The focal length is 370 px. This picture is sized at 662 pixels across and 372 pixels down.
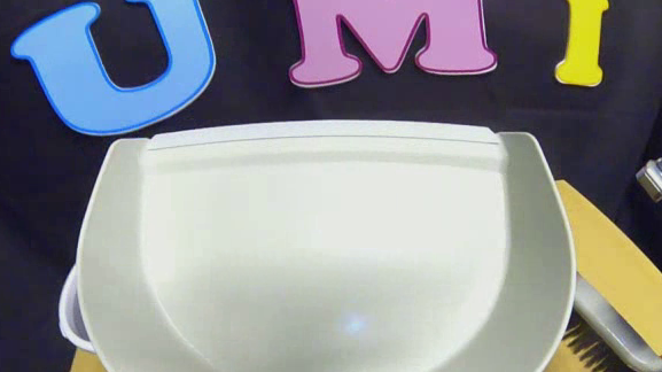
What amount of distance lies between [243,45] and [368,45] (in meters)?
0.156

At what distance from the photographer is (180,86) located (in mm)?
440

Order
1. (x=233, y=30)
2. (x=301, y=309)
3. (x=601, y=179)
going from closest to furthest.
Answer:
1. (x=301, y=309)
2. (x=233, y=30)
3. (x=601, y=179)

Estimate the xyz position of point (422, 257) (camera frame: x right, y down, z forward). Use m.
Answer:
(0.040, 0.034, 0.152)

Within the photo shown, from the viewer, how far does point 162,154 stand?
16.4 centimetres

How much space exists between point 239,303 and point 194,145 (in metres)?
0.084

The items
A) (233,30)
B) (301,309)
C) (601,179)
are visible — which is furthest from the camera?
(601,179)

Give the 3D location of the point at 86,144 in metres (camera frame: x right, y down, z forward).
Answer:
(-0.338, -0.093, 0.439)

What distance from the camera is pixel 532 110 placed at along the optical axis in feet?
1.810

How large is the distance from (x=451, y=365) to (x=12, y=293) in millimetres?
674

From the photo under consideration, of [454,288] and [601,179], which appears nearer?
[454,288]

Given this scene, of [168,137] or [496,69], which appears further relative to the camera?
[496,69]

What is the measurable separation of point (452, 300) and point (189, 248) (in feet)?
0.388

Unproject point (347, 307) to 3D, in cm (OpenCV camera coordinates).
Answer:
(0.7, 5.6, 14.2)

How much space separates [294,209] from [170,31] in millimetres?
380

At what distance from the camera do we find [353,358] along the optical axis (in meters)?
0.131

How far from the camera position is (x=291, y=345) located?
13.4 cm

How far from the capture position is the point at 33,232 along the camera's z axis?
47.7 cm

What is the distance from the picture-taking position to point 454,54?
1.548 feet

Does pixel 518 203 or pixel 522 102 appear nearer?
pixel 518 203

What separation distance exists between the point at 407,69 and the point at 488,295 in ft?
1.365

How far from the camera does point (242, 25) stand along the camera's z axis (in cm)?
41.9

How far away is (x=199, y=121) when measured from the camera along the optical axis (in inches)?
18.64
